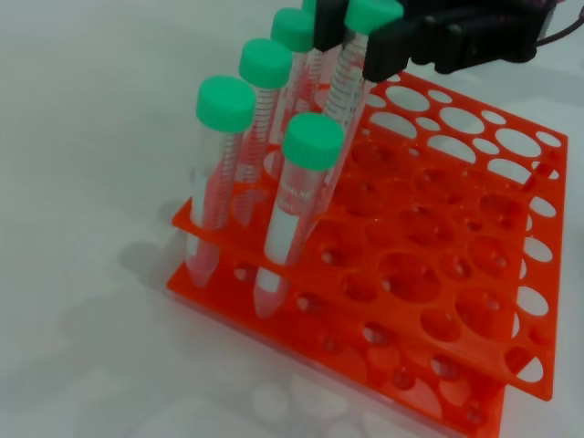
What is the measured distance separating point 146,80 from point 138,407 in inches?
9.10

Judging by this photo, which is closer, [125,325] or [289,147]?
[289,147]

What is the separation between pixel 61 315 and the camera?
0.244 m

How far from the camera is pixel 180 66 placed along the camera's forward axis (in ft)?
1.306

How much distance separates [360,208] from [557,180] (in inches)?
5.15

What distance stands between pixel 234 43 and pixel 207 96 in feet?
0.881

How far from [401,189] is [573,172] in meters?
0.200

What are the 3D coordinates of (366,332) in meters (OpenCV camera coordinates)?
(0.039, 0.053, 0.267)

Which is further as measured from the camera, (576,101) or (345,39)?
(576,101)

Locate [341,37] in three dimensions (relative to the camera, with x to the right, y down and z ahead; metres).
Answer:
(0.021, -0.070, 0.212)

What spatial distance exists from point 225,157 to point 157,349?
93 millimetres

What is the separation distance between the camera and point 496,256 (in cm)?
28.3

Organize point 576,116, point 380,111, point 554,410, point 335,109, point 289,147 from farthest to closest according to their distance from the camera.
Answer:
point 576,116, point 380,111, point 554,410, point 335,109, point 289,147

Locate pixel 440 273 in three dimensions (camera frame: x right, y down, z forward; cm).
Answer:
(6.8, 2.2, 24.4)

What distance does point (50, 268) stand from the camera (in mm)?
259

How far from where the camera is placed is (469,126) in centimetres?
42.7

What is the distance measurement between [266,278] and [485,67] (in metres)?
0.369

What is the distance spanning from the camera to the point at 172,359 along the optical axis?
0.790 ft

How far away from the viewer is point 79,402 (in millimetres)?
220

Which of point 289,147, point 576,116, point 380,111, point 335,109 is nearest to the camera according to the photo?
point 289,147

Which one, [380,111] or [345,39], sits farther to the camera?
[380,111]

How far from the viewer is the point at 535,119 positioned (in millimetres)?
460

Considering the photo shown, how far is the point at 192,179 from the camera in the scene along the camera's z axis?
320mm
